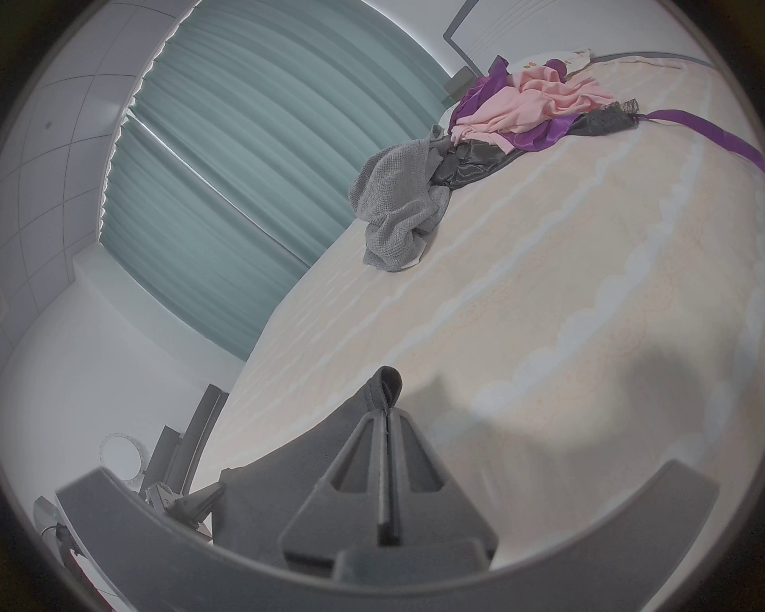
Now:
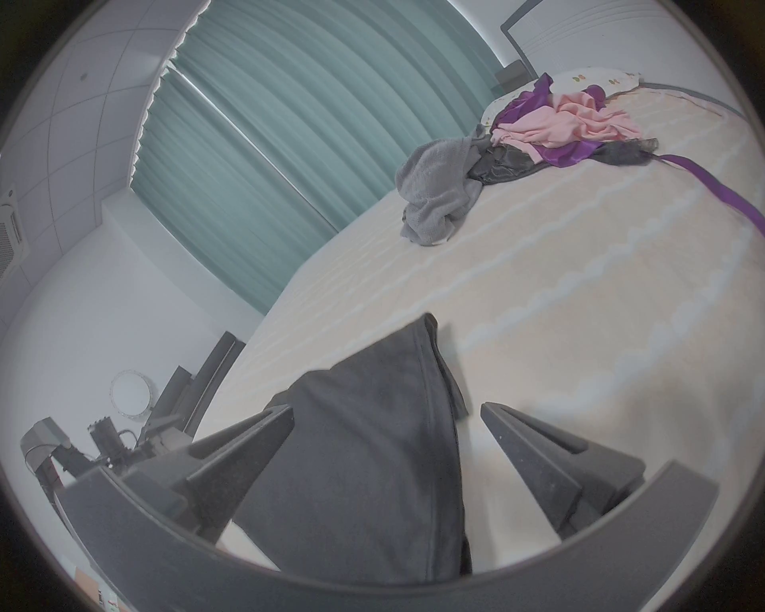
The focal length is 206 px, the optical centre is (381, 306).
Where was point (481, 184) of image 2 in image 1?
[448, 189]
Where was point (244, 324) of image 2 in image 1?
[228, 374]
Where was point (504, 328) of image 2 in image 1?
[530, 388]
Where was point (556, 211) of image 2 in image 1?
[552, 198]
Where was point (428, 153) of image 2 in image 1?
[382, 163]
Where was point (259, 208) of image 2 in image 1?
[227, 253]
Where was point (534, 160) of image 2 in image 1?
[505, 150]
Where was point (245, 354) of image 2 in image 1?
[224, 413]
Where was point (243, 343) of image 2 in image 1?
[227, 396]
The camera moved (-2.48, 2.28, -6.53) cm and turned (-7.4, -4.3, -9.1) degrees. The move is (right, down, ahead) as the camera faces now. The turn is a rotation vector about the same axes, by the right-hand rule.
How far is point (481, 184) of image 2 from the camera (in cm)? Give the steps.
In image 1: (448, 189)
Lens distortion: too large to triangulate
Estimated depth ≈ 33.3 cm
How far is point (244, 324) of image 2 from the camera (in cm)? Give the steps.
In image 1: (228, 374)
Lens distortion: too large to triangulate
Estimated depth ≈ 223.3 cm
